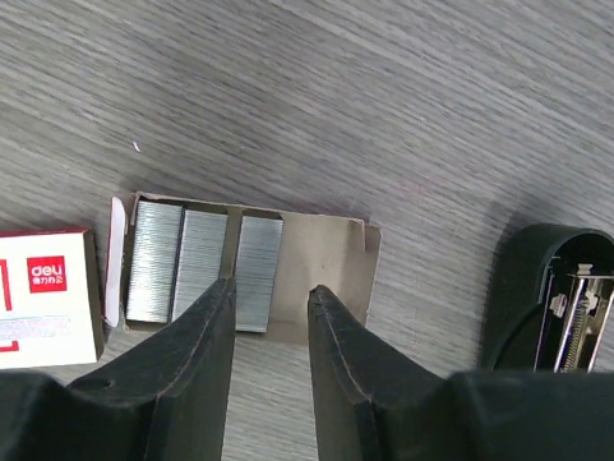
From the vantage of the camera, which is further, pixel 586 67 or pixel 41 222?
pixel 586 67

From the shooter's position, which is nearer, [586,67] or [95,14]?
[95,14]

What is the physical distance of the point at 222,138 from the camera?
145 millimetres

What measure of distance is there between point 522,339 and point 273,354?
0.079 meters

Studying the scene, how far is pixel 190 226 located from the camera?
140mm

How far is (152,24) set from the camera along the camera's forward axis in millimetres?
134

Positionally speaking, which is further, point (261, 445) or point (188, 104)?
point (261, 445)

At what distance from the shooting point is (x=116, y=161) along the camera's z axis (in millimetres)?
141

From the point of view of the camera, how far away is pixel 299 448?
175 millimetres

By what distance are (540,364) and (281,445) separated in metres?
0.089

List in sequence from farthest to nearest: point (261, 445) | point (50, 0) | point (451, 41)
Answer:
point (261, 445), point (451, 41), point (50, 0)

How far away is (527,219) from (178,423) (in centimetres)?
14.2

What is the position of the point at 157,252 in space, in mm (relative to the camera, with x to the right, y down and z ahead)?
(-42, 6, 139)

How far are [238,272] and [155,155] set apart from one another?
1.64 inches

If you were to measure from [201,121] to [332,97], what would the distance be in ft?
0.129

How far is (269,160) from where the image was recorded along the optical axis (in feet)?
0.489

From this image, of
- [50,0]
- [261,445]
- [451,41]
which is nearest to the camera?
[50,0]

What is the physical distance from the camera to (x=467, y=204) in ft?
0.542

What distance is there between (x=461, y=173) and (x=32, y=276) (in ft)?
0.431

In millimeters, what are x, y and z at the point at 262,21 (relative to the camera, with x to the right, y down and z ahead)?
(-13, -59, 140)

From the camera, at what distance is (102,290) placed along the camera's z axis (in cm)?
14.4

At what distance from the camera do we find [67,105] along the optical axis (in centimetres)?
13.4

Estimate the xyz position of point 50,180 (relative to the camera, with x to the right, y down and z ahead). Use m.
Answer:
(-0.073, -0.014, 0.138)
